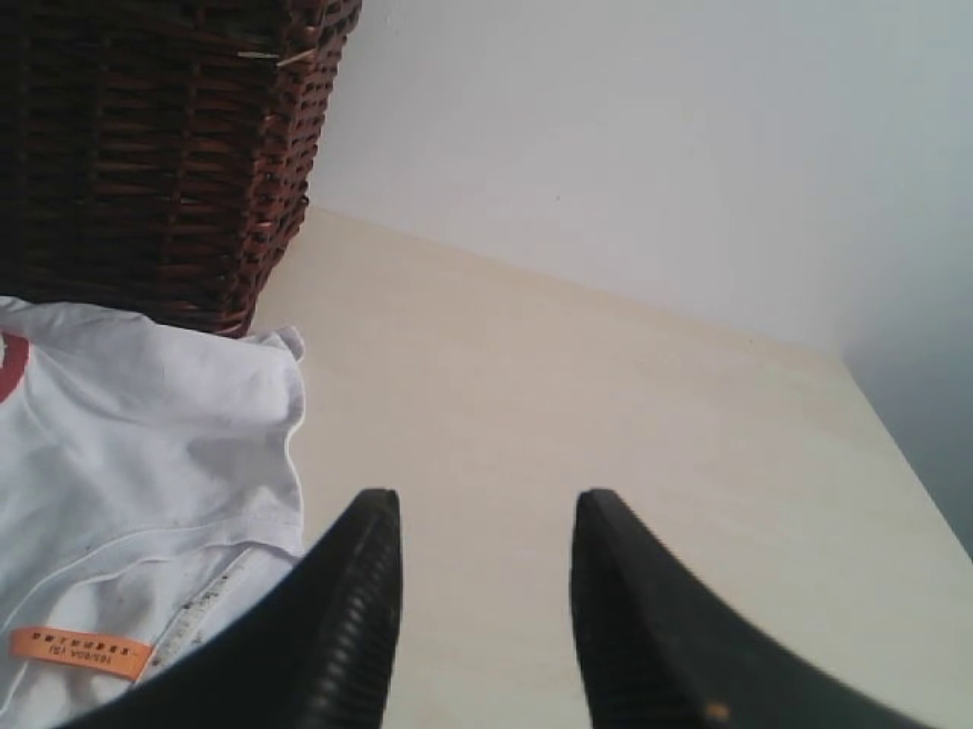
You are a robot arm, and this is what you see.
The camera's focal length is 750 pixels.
Question: Side offset from my fingertips to the basket near (154, 152) (centimeters)?
Answer: left by 17.6

Question: Along the approach direction, how far is the basket near (154, 152) past the fingertips (centimeters)? Leave out the unit.
Answer: 31.7

